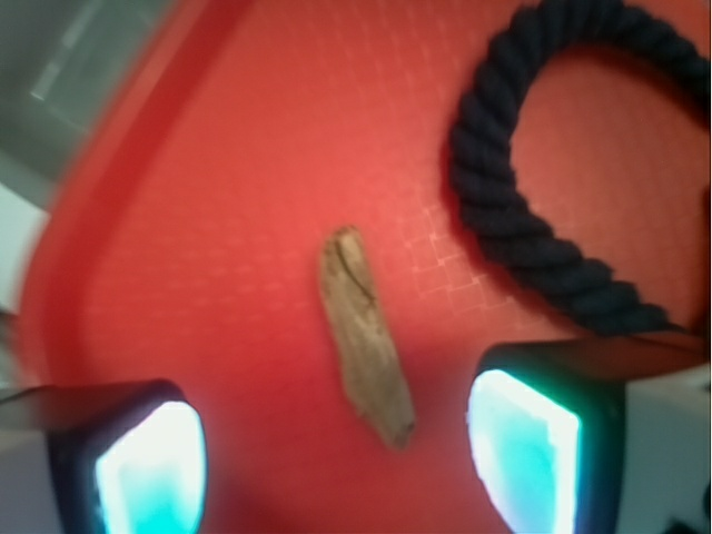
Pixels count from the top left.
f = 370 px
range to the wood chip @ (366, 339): 0.100 metres
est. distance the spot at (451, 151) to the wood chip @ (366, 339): 0.061 metres
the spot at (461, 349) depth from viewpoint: 0.110 metres
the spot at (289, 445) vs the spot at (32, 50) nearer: the spot at (289, 445)
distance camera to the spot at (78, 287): 0.120 metres
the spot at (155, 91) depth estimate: 0.118 metres
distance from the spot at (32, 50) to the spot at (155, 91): 0.086 metres
